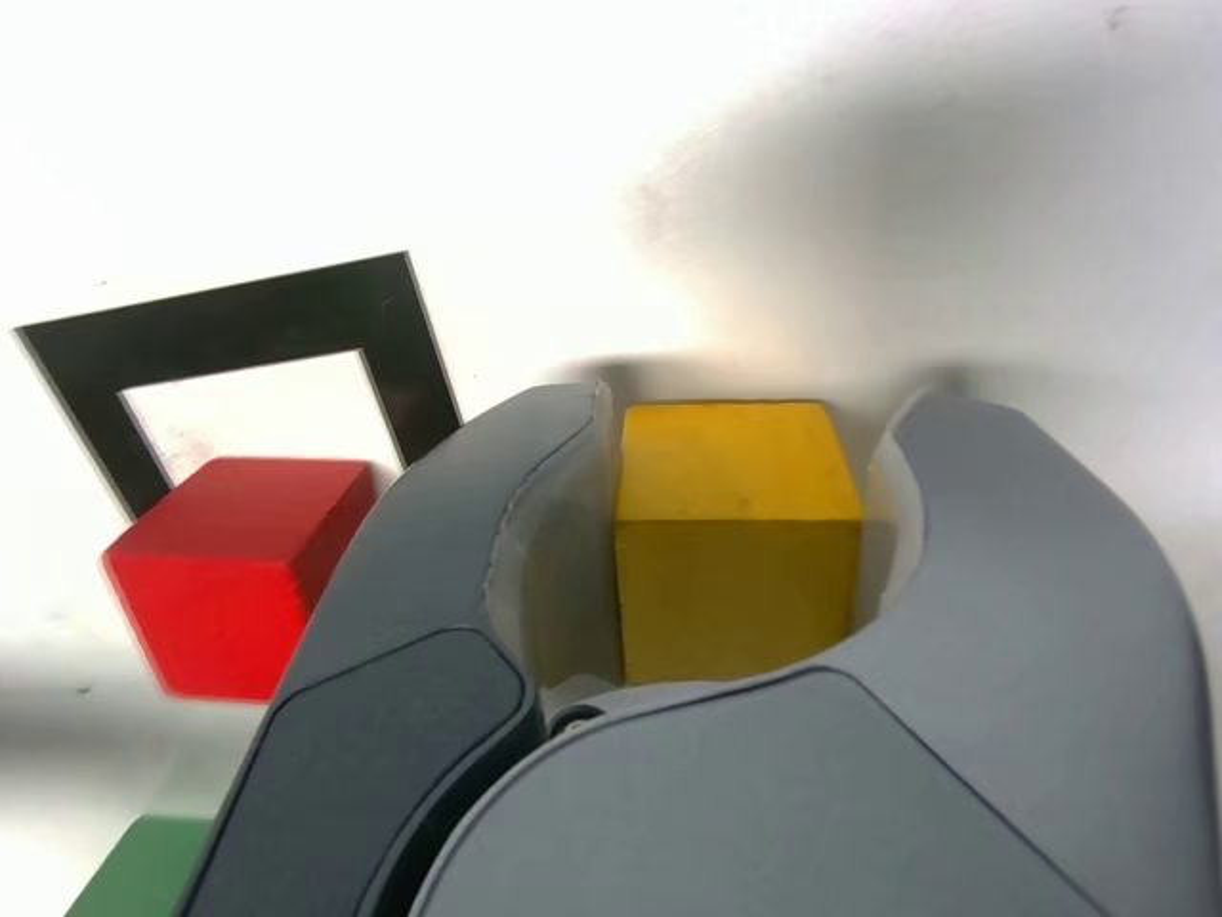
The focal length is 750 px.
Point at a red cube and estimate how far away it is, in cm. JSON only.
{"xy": [222, 572], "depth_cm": 14.3}
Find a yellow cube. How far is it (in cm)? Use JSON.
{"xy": [739, 507], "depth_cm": 12.0}
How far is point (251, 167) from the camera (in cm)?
14.4
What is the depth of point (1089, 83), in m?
0.121
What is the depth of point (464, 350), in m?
0.158
